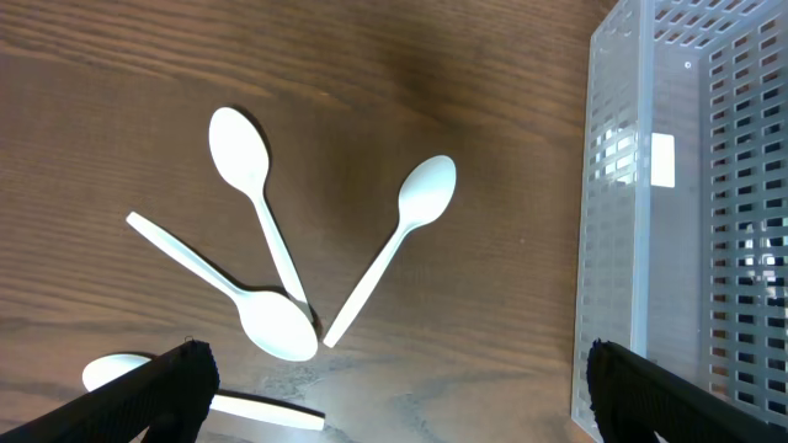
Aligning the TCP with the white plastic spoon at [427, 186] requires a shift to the right.
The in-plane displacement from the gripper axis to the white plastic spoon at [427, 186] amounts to 2 centimetres to the right and 4 centimetres down.
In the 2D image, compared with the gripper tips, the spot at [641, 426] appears lower.
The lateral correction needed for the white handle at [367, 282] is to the left.
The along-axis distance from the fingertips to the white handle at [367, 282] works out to 18 centimetres.
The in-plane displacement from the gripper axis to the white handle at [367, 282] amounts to 2 centimetres to the left and 10 centimetres down.
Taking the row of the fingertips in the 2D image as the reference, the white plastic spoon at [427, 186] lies above it.
